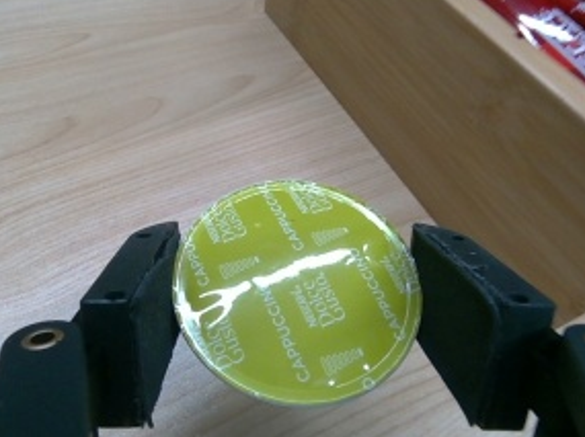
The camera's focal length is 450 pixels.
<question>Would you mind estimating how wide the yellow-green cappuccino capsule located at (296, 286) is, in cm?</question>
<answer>My estimate is 4.6cm.</answer>
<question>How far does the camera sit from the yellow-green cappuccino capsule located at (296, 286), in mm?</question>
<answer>Its depth is about 81mm.</answer>
